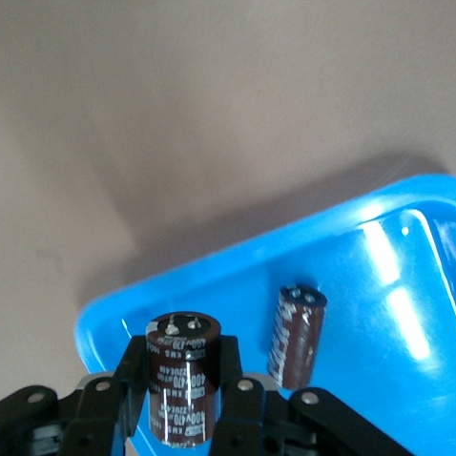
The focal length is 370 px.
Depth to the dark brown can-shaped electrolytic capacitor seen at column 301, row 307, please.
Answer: The depth is 214 mm.
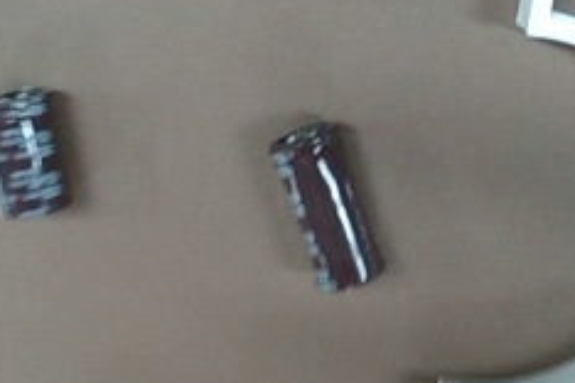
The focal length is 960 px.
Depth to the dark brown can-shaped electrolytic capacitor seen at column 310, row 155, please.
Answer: The depth is 362 mm.
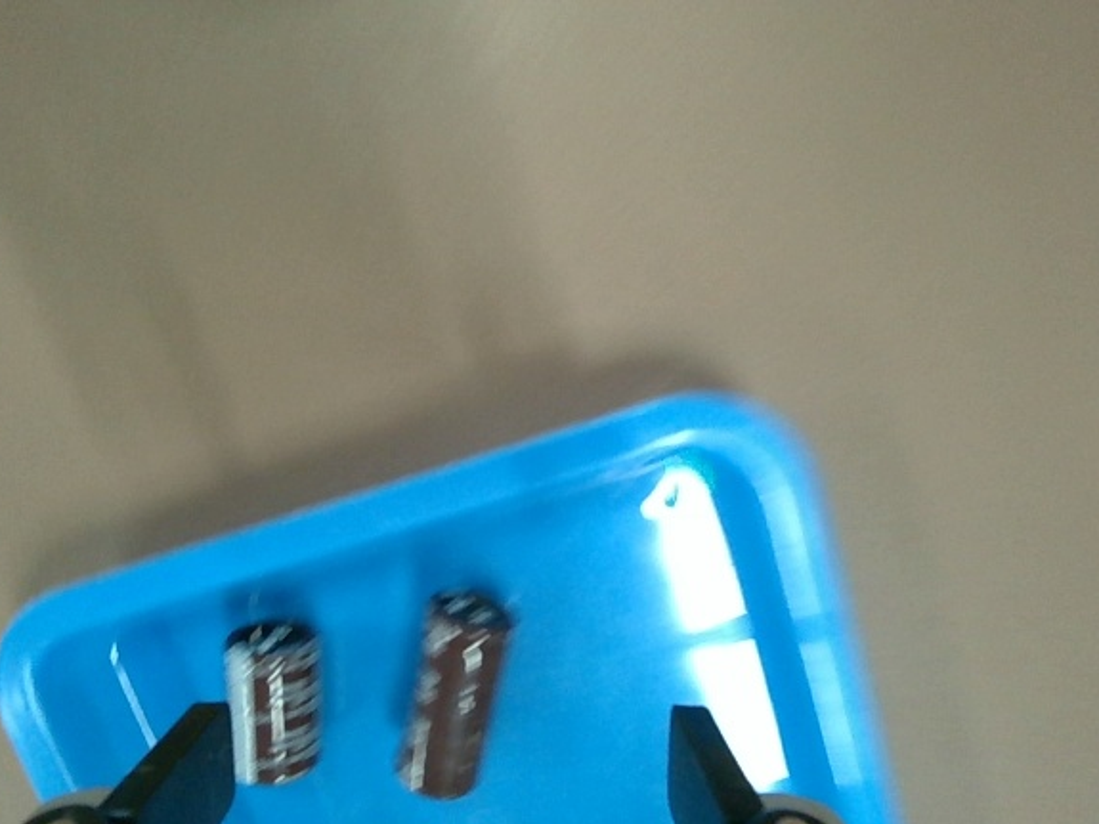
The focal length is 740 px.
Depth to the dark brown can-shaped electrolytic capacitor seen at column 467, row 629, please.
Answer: The depth is 218 mm.
